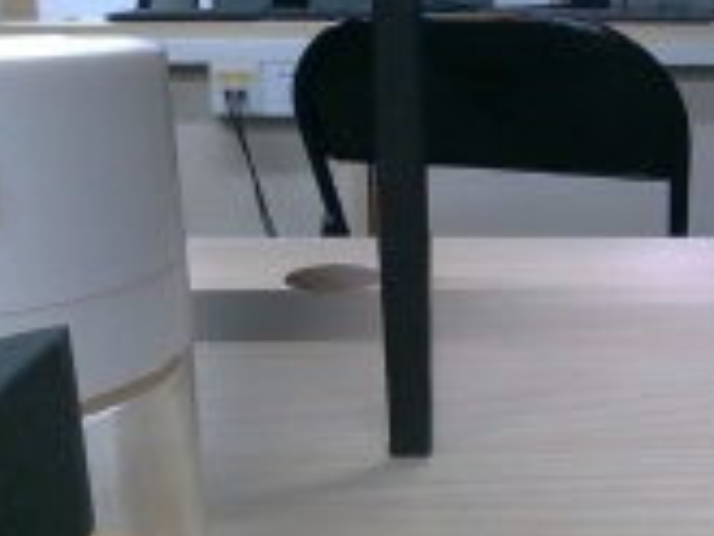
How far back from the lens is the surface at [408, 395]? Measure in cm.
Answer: 29.6 cm
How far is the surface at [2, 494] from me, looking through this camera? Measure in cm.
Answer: 7.8 cm
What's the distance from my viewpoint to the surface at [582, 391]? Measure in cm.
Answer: 34.3 cm
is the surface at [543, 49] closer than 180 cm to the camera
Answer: yep
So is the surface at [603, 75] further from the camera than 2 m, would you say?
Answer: nope
